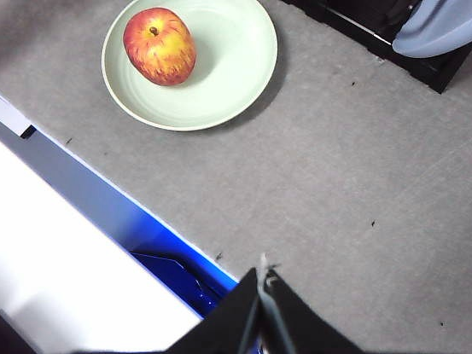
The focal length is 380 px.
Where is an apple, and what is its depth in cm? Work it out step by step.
Location: (158, 45)
Edges: (131, 62), (189, 33)
Apparent span = √((189 − 131)² + (62 − 33)²) = 65 px
Actual span ≈ 6.7 cm
Distance from the camera = focal length × actual span ÷ apparent span = 380 × 6.7 ÷ 65 = 39.2 cm
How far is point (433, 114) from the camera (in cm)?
42.9
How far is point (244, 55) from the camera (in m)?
0.455
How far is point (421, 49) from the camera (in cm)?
35.2
